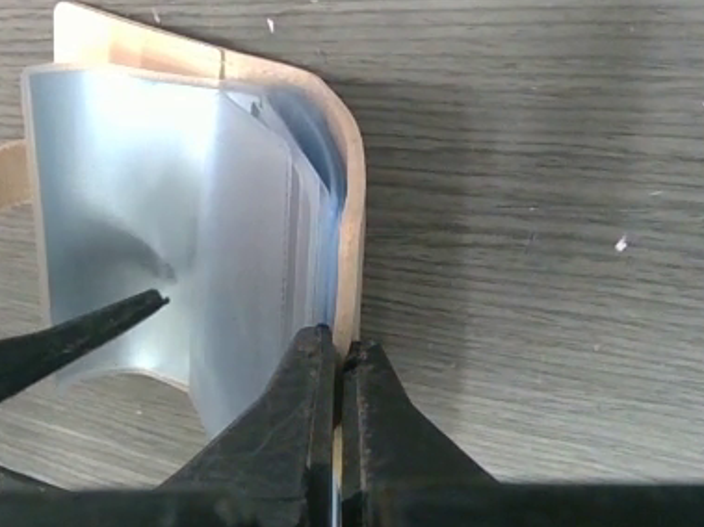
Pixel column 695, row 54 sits 0.150 m from the camera.
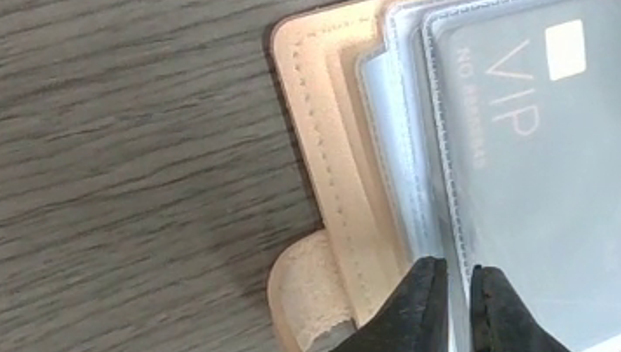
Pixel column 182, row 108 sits 0.138 m from the camera.
